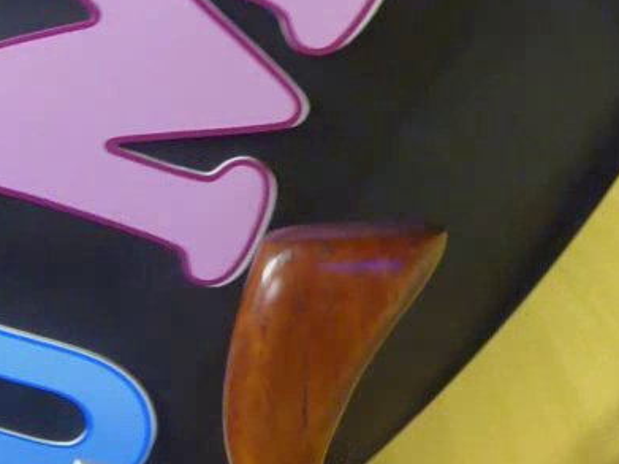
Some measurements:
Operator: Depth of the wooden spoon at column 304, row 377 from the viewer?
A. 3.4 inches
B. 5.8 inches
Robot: A
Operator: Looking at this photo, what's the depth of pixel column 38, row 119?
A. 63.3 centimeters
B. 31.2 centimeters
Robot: B
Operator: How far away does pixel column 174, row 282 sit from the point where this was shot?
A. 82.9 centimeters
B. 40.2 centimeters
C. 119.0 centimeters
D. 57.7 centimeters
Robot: B
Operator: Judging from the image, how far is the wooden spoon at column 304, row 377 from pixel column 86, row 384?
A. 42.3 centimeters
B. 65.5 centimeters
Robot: A
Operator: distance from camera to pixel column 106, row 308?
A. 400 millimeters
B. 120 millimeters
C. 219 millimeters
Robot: A
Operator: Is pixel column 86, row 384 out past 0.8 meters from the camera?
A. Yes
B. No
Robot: B
